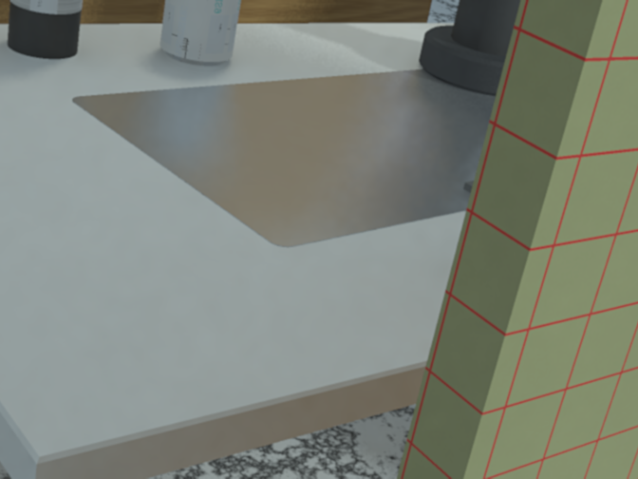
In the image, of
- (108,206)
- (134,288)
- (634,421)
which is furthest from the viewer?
(108,206)

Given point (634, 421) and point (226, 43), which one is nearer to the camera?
point (634, 421)

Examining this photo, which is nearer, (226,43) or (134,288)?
(134,288)

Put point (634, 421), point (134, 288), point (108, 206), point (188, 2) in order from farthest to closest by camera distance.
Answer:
1. point (188, 2)
2. point (108, 206)
3. point (134, 288)
4. point (634, 421)

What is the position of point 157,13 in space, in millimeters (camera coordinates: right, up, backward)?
(-195, 271, -1369)

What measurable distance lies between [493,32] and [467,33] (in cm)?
2.7

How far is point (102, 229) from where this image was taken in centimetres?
70.8

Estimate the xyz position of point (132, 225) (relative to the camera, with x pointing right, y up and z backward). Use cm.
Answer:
(-11.8, 0.9, -72.0)

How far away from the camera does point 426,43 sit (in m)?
1.149

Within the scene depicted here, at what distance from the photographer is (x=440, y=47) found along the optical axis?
112.9 cm

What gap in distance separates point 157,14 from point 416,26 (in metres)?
0.313

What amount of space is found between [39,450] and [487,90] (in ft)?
2.364

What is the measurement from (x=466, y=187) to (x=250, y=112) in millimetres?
197

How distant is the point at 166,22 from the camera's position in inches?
40.65

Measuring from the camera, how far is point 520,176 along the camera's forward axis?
23.4 cm

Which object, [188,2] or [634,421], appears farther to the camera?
[188,2]

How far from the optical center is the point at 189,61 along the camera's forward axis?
1034 millimetres

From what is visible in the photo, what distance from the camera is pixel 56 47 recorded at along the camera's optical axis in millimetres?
976

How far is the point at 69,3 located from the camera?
96.6 cm

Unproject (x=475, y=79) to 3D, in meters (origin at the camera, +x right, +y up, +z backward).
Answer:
(0.154, 0.158, -1.115)

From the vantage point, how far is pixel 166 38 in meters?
1.036

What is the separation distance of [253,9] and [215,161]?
2.139ft

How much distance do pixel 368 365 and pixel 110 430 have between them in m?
0.156
